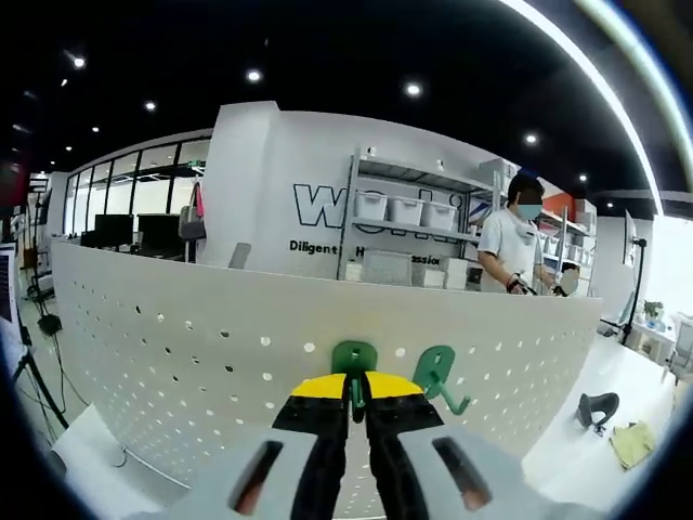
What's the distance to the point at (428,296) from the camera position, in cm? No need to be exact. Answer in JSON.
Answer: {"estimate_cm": 12}
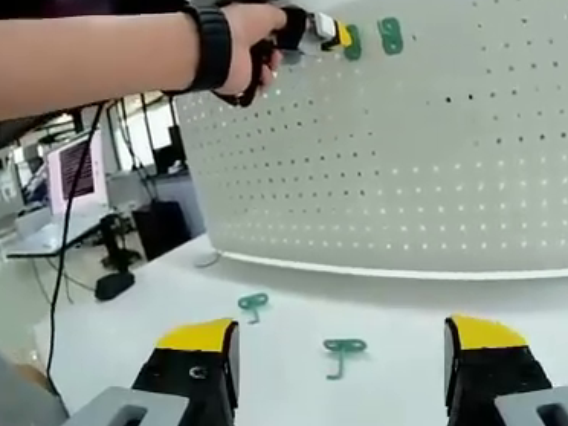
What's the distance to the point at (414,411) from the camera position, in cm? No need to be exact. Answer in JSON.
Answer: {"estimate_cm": 22}
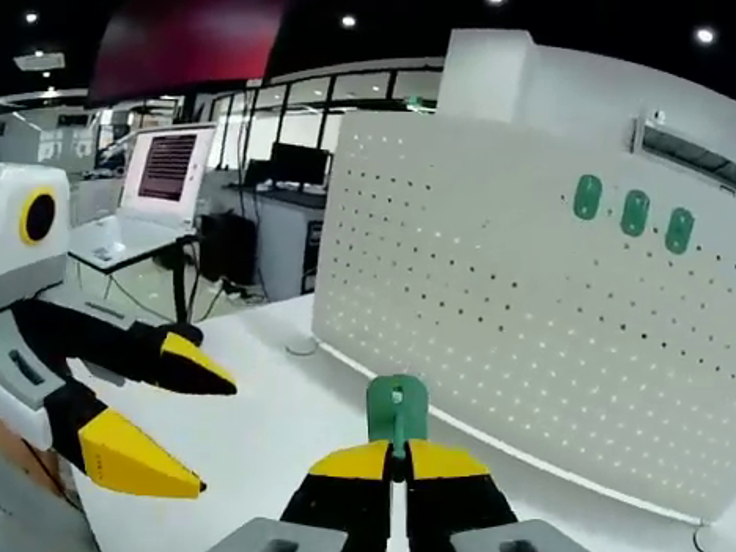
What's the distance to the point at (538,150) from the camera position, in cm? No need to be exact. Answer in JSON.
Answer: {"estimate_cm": 29}
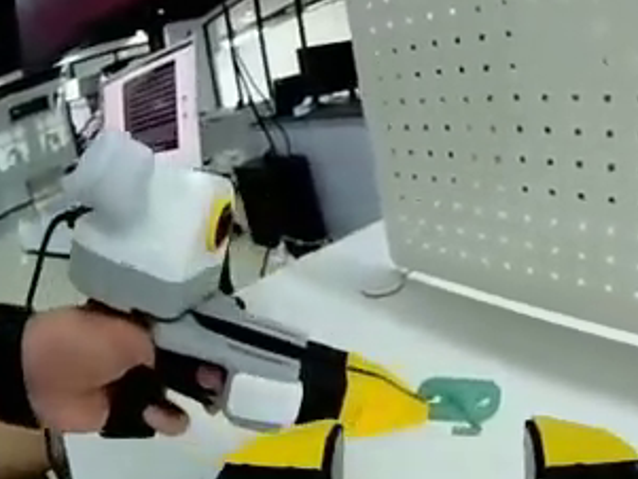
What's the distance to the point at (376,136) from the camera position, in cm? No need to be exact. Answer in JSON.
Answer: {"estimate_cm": 47}
